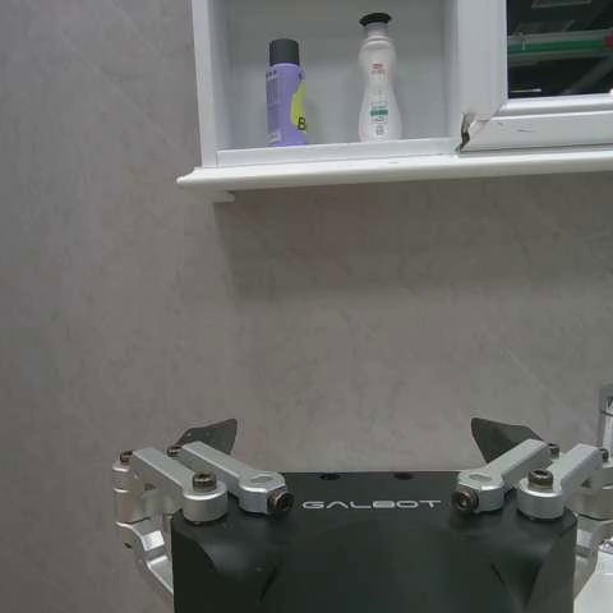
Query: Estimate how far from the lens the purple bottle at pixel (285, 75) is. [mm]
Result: Around 553 mm.
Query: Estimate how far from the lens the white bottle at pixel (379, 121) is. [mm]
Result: Around 562 mm.
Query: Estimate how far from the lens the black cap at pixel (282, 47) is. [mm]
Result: Around 553 mm.
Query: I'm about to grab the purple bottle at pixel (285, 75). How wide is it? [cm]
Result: Around 4.3 cm.
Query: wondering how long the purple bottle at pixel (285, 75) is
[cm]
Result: Around 11.9 cm.
